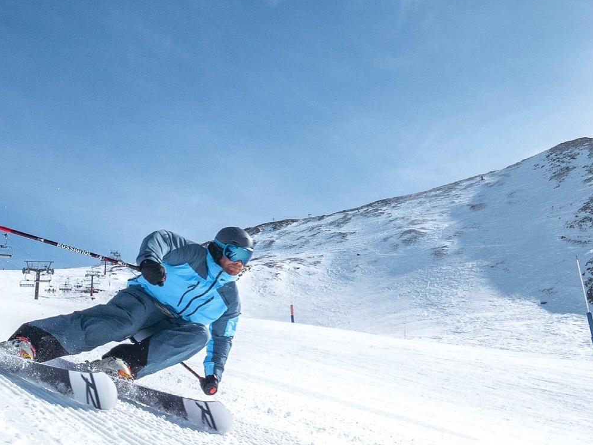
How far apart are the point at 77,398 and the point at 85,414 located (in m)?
0.36

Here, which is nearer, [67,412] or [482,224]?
[67,412]

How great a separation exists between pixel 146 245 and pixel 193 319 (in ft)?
2.48

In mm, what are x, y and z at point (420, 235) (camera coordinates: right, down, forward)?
(12801, 1380, 47430)

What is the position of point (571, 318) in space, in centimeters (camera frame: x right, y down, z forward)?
(1450, 509, 2315)

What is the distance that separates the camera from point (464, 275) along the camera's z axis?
111ft

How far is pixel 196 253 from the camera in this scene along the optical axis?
4222 mm

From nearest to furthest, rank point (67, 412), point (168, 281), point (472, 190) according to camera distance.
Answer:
point (67, 412) → point (168, 281) → point (472, 190)

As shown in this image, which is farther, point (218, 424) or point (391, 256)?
point (391, 256)

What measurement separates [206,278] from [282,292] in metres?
32.4

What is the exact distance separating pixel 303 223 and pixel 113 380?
251ft

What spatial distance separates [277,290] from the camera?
36722 mm

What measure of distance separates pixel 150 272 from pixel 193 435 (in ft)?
4.58

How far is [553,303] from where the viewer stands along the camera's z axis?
26195 mm

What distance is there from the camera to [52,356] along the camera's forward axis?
3.80 meters

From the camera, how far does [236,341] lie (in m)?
11.0

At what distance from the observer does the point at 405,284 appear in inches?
1359

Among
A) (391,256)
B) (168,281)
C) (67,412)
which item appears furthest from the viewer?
(391,256)

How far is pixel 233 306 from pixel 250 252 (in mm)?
537

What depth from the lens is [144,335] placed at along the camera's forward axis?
4503 millimetres

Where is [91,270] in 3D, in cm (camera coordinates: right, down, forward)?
(-1860, 459, 5031)

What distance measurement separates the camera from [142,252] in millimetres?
4115

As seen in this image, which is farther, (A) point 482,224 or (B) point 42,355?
(A) point 482,224
